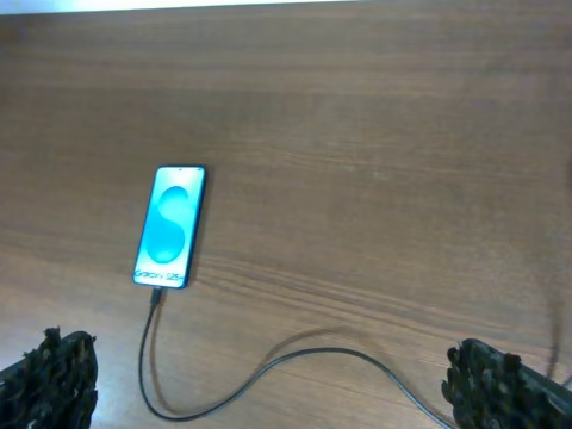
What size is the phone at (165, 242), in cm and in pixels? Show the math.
Real span ≈ 15.9 cm
Opposite edges: (158, 286), (180, 166)
Apparent span = √((180 - 158)² + (286 - 166)²) = 122 px
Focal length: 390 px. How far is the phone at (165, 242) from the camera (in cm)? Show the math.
Depth = focal length × real span / apparent span = 390 × 15.9 / 122 = 50.8 cm
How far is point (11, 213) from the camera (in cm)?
58.1
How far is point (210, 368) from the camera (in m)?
0.436
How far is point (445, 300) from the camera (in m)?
0.396
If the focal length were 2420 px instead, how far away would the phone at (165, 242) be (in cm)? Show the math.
Depth = focal length × real span / apparent span = 2420 × 15.9 / 122 = 315.4 cm
